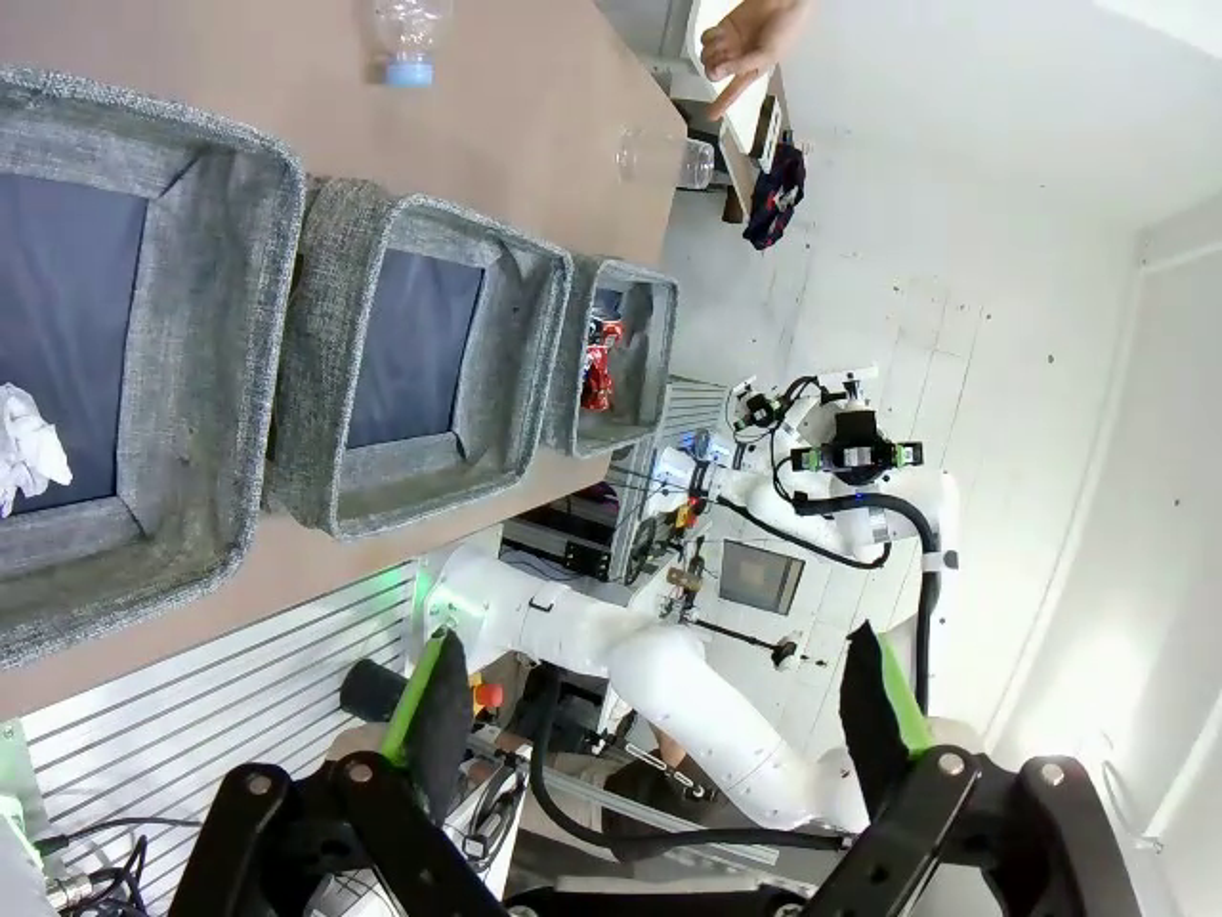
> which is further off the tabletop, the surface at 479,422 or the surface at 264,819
surface at 264,819
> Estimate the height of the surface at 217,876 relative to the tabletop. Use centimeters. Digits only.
27.8
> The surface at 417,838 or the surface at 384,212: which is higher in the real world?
surface at 417,838
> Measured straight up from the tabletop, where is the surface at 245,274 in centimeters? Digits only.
5.9
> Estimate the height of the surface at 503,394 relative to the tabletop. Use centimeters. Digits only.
4.0
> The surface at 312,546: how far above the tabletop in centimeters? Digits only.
0.0
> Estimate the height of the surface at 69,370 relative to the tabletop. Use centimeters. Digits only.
0.0
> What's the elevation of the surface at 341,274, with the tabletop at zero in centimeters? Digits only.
5.9
